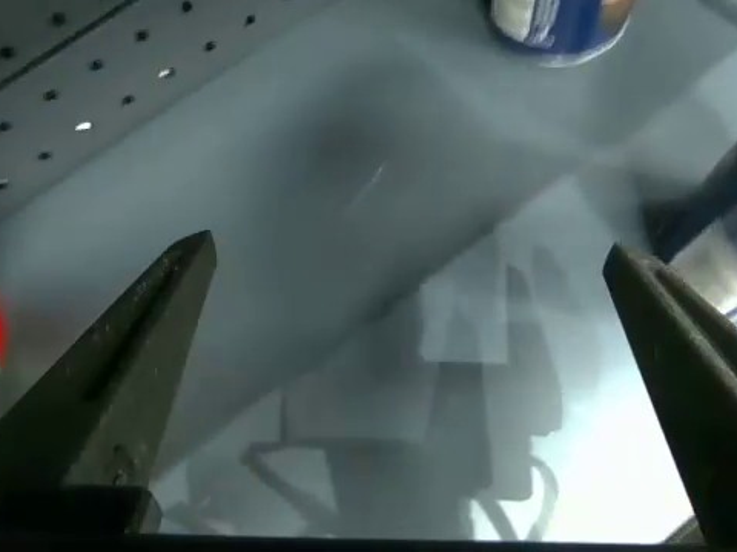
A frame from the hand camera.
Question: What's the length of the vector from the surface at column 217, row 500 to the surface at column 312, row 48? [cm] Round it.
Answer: Just about 21 cm.

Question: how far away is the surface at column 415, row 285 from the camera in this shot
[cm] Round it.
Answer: That's 21 cm.

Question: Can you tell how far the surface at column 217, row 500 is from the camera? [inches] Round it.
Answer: Approximately 8 in.

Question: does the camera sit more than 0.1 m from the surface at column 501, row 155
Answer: yes

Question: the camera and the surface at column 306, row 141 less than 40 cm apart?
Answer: yes

